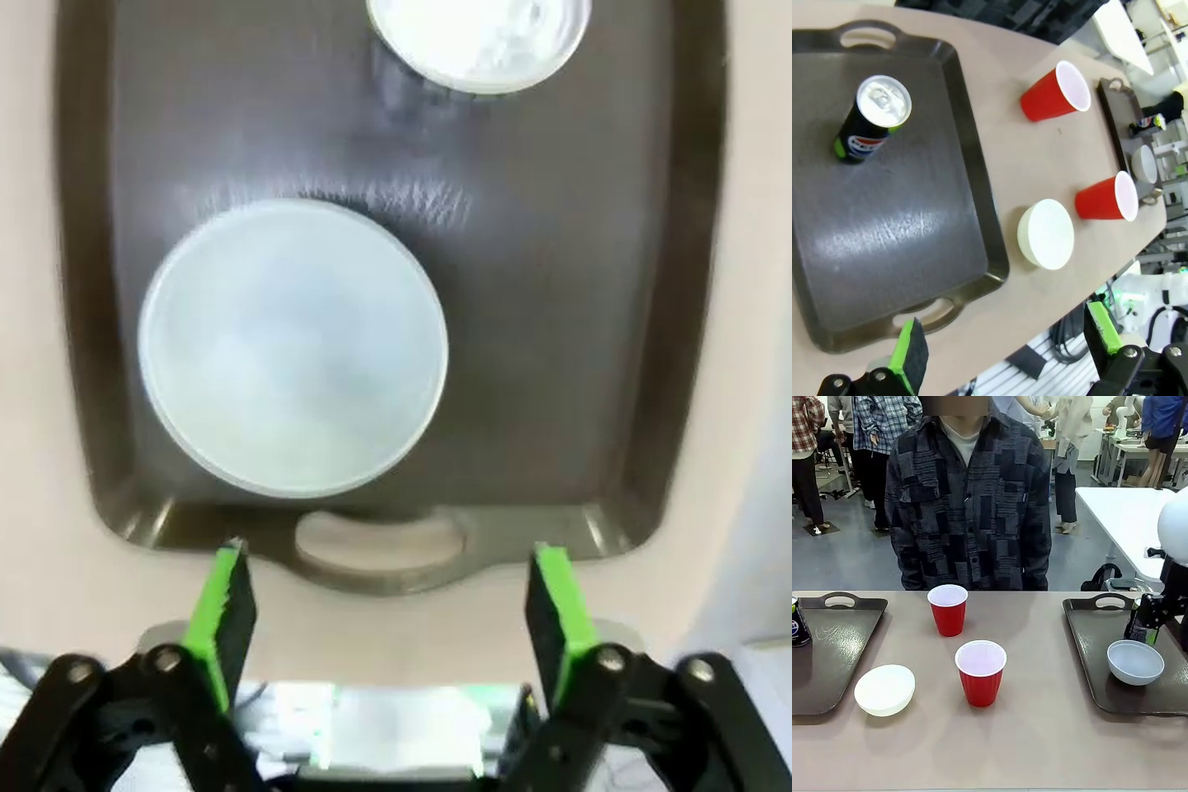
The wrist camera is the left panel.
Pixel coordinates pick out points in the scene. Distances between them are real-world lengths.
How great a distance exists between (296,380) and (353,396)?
0.028 meters

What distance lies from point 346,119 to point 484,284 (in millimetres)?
94

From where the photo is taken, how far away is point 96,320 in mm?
246

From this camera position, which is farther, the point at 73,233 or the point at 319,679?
the point at 319,679

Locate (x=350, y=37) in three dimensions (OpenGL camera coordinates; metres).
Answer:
(-0.018, 0.150, -0.219)

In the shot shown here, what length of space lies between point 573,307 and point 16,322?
27.5 cm

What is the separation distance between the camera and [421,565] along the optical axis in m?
0.293

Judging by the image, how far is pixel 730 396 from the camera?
29.3 centimetres

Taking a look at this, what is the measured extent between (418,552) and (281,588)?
0.085 meters

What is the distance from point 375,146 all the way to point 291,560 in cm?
19.8

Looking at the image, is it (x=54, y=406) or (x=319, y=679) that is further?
(x=319, y=679)

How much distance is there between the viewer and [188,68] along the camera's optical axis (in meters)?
0.220

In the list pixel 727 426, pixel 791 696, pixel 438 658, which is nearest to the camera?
pixel 727 426

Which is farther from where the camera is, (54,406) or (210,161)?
(54,406)

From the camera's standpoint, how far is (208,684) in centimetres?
9.3

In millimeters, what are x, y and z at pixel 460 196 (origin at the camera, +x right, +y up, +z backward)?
(28, 86, -247)

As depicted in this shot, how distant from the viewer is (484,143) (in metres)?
0.239

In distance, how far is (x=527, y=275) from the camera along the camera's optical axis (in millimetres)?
262

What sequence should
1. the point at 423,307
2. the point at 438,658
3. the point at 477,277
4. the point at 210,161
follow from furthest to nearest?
the point at 438,658 → the point at 477,277 → the point at 210,161 → the point at 423,307

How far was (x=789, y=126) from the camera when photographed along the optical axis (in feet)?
0.789

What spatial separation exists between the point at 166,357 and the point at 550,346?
0.560 ft

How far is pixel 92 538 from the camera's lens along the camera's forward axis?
0.308 metres

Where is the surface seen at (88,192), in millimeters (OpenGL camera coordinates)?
(-133, 89, -226)
